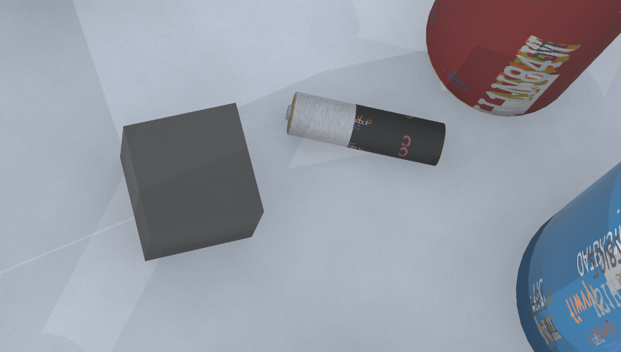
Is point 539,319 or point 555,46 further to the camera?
point 539,319

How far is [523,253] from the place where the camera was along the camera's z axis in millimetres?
521

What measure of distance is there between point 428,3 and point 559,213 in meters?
0.088

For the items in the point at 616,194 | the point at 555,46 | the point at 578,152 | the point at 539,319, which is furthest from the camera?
the point at 578,152

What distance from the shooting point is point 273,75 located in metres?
0.525

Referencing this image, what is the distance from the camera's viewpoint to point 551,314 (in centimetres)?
48.4

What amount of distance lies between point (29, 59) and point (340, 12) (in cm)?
10.4

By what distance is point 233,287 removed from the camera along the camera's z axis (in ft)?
1.656

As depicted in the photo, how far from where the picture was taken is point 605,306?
44.2 cm

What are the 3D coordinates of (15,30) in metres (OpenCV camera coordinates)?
(-0.096, -0.047, 0.516)

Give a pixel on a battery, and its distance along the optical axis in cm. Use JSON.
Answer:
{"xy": [365, 128], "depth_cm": 51.0}

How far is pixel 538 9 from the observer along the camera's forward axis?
443 mm

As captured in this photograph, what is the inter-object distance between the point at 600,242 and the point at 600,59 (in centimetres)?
12.5

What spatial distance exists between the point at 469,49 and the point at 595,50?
4.1cm

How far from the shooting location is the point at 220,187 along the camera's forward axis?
1.563 ft

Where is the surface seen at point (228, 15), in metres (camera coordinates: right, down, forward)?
(-0.027, -0.053, 0.528)

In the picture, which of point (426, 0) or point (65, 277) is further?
point (426, 0)

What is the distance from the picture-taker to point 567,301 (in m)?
0.468
